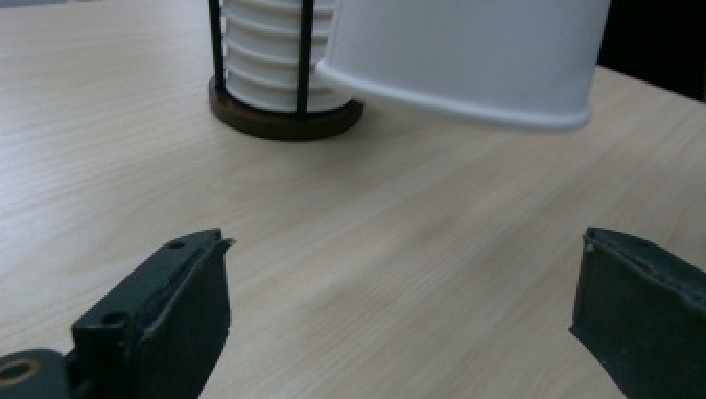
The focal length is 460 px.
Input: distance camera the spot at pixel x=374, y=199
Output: 24.7 centimeters
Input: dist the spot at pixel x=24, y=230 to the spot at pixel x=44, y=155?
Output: 6.1 centimeters
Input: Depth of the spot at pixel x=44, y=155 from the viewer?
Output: 24.4 centimeters
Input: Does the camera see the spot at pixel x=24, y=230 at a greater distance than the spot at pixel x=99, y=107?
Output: no
